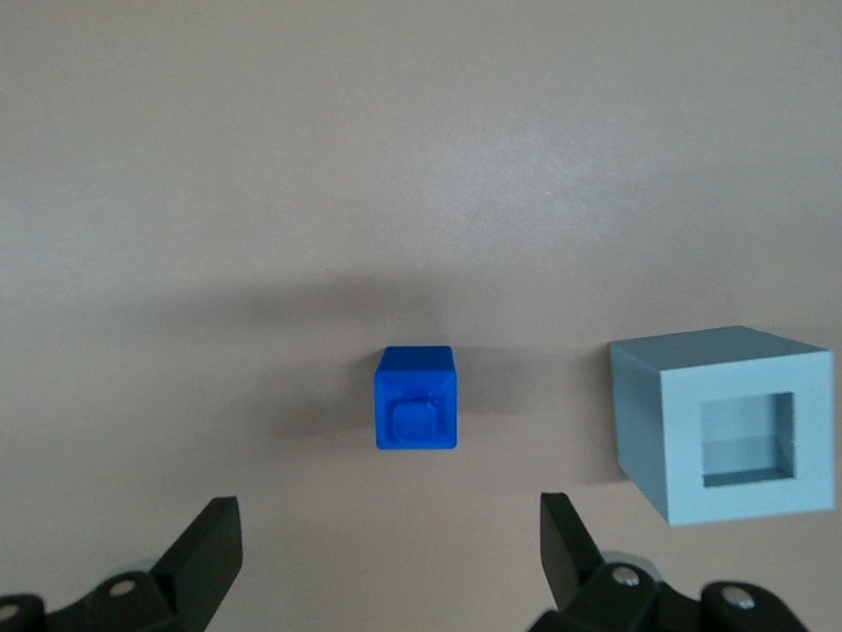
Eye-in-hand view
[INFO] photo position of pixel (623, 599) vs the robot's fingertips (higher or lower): lower
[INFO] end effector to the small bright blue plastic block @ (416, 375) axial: 12.7 cm
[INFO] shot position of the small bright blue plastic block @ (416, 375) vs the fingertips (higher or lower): higher
